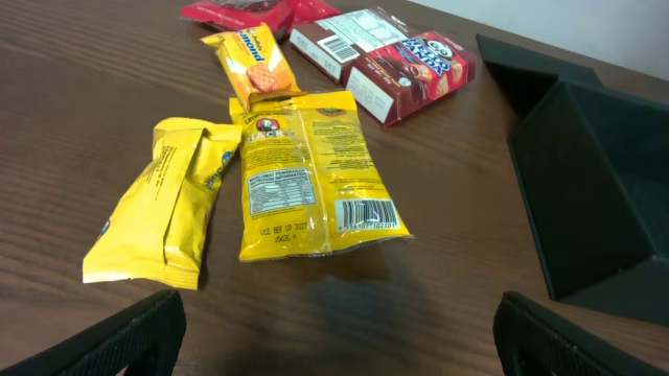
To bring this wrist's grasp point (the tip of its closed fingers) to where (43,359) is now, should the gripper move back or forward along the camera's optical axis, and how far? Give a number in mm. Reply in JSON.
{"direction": "back", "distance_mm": 37}

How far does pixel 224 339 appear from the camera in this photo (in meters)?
0.190

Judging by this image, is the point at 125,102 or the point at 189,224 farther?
the point at 125,102

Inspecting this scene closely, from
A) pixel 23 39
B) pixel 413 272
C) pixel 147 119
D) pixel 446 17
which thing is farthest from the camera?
pixel 446 17

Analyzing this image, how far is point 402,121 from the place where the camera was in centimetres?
34.3

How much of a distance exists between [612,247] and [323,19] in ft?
1.103

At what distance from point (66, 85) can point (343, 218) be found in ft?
0.832

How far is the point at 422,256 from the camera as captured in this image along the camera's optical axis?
0.252 meters

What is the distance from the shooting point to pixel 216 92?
1.008 feet

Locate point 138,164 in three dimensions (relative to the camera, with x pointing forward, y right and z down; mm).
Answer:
(244, -144, -18)

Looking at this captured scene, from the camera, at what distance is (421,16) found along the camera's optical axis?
1.692 feet

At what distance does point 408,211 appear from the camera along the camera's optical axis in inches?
10.81

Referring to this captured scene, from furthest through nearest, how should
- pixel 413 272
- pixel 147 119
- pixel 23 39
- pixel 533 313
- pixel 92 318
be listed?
pixel 23 39, pixel 147 119, pixel 413 272, pixel 92 318, pixel 533 313

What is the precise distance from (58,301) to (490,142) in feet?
1.229

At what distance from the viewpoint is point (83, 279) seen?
19.2 cm

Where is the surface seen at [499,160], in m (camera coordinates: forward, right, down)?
(0.340, 0.163, -0.029)

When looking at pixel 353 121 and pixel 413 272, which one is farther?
pixel 353 121

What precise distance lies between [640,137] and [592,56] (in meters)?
0.322

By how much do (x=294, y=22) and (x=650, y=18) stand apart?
0.563 meters

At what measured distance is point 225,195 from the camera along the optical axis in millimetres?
245

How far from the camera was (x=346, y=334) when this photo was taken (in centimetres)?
20.6

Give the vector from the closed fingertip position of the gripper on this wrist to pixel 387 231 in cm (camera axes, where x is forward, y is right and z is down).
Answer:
(12.7, 3.4, -0.6)

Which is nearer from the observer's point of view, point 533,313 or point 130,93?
point 533,313

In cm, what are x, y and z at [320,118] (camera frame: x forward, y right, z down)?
(28.0, -1.4, -5.8)

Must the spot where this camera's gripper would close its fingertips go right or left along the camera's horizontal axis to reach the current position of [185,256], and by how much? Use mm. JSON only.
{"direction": "left", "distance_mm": 88}

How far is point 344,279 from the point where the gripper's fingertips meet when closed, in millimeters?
135

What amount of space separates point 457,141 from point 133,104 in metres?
0.298
